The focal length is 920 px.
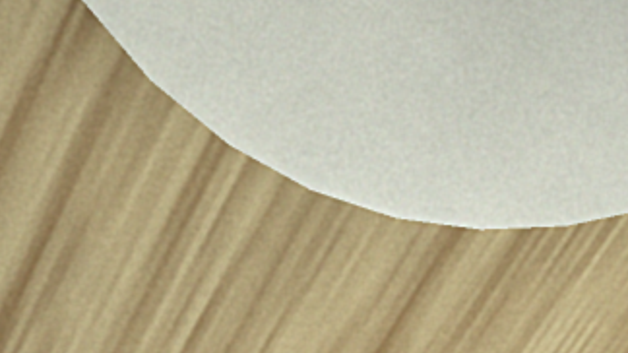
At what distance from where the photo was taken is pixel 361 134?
0.192 m

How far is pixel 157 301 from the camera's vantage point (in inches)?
8.20

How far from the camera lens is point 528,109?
203mm

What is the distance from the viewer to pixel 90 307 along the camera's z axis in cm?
20.4

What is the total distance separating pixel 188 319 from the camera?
21.2 cm

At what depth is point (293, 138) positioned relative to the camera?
186mm

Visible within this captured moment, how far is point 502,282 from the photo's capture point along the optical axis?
0.233 metres
